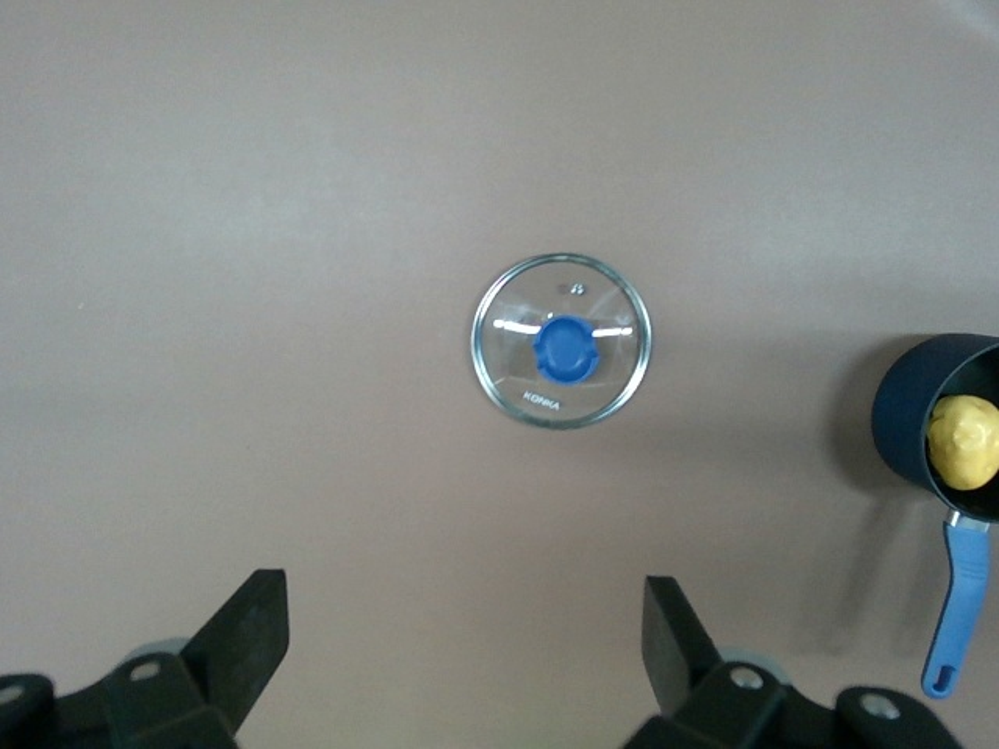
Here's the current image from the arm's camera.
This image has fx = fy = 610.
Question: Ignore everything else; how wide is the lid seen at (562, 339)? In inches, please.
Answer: 6.8

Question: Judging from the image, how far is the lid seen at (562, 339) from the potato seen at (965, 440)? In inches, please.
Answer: 14.8

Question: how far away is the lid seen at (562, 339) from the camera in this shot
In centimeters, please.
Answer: 53.9

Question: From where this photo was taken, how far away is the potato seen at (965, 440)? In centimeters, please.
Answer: 54.0

